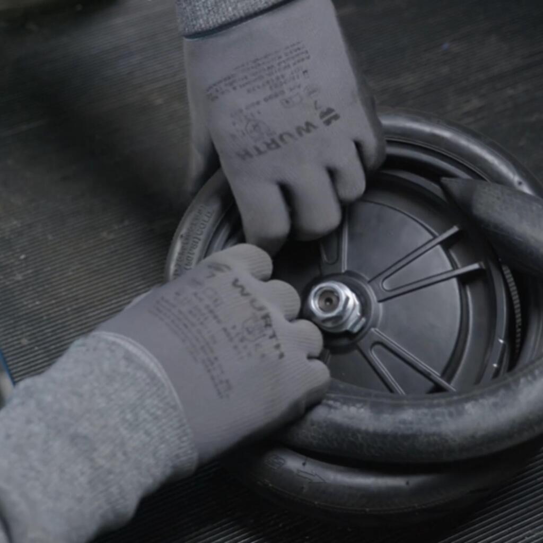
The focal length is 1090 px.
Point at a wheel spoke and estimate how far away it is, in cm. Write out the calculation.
Position in the image: (424, 281)
Edge pixels: (375, 295), (483, 265)
Size in the image = sqrt((483 - 375)**2 + (295 - 265)**2) = 112 px
Physical size ~ 7.3 cm
Depth = focal length * physical size / size in the image = 1090 * 7.3 / 112 = 71.0 cm
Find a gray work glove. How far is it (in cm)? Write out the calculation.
Position in the image: (229, 347)
Edge pixels: (169, 284), (293, 417)
Size in the image = sqrt((293 - 169)**2 + (417 - 284)**2) = 182 px
Physical size ~ 10.1 cm
Depth = focal length * physical size / size in the image = 1090 * 10.1 / 182 = 60.5 cm
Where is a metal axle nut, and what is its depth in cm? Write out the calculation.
Position in the image: (335, 308)
Edge pixels: (309, 293), (363, 324)
Size in the image = sqrt((363 - 309)**2 + (324 - 293)**2) = 62 px
Physical size ~ 3.9 cm
Depth = focal length * physical size / size in the image = 1090 * 3.9 / 62 = 68.6 cm
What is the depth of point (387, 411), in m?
0.621
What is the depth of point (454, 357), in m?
0.700
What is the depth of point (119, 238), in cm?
81.0
